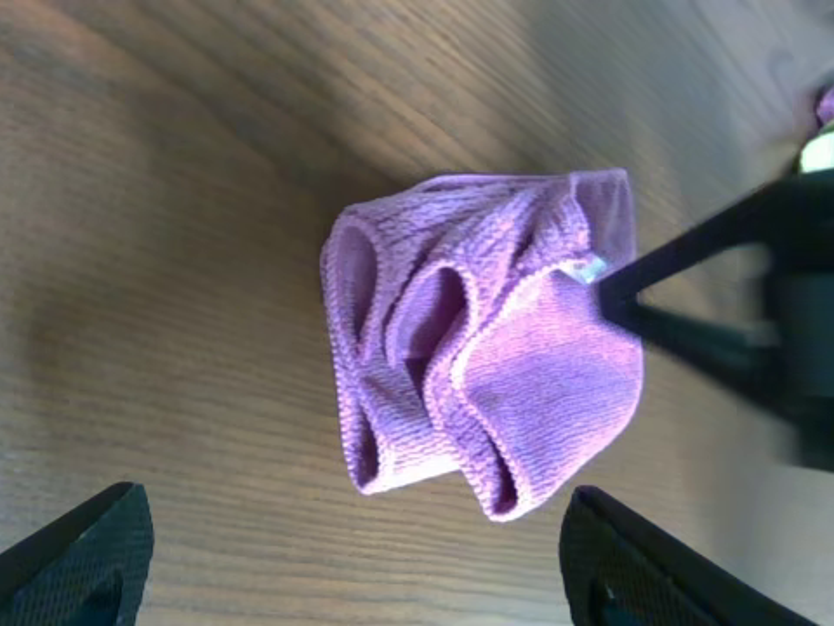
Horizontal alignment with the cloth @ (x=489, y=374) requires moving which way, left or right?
right

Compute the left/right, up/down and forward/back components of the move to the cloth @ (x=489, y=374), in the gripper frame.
right 1.9 in, down 1.2 in, forward 3.7 in

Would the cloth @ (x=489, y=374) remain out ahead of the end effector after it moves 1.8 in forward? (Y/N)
Y

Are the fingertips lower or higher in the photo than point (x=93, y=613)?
higher

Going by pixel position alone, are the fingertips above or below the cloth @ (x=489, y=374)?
below

